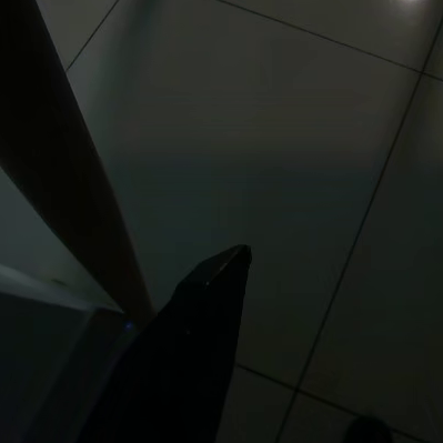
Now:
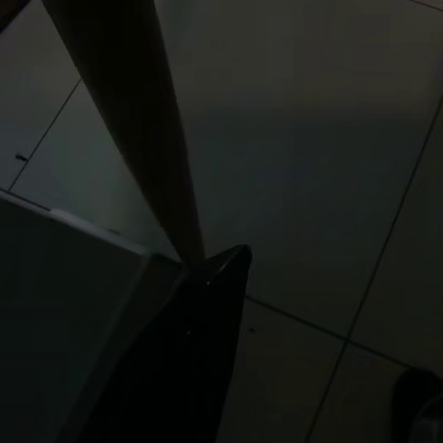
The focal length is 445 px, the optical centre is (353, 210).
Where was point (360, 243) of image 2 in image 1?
[310, 291]
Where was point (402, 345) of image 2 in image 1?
[351, 394]
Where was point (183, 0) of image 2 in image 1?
[138, 46]
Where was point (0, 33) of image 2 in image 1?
out of view
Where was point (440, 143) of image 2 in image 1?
[389, 191]
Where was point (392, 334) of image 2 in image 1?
[342, 383]
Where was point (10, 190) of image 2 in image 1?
out of view
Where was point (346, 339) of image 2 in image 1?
[296, 389]
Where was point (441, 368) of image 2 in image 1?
[389, 416]
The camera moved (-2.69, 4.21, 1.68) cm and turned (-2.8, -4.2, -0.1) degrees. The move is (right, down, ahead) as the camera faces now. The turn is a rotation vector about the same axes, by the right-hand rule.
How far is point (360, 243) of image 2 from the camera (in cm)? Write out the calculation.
In image 1: (310, 291)
Lens distortion: small
Corrected for the turn = (310, 291) rotated by (2.8, 4.2, 0.1) degrees = (343, 268)
Disparity in y = 268 - 243 = 25 px
Pixels from centre = 268 - 210 = 58 px
Depth = (focal length × move down - pixels from centre × move ahead) / disparity = (445 × 4.21 - 58 × 1.68) / 25 = (1873.45 - 97.44) / 25 = 1776.01 / 25 = 71.0 cm
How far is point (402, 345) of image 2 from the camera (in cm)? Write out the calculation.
In image 1: (351, 394)
Lens distortion: small
Corrected for the turn = (351, 394) rotated by (2.8, 4.2, 0.1) degrees = (383, 369)
Disparity in y = 369 - 345 = 24 px
Pixels from centre = 369 - 210 = 159 px
Depth = (focal length × move down - pixels from centre × move ahead) / disparity = (445 × 4.21 - 159 × 1.68) / 24 = (1873.45 - 267.12) / 24 = 1606.33 / 24 = 66.9 cm
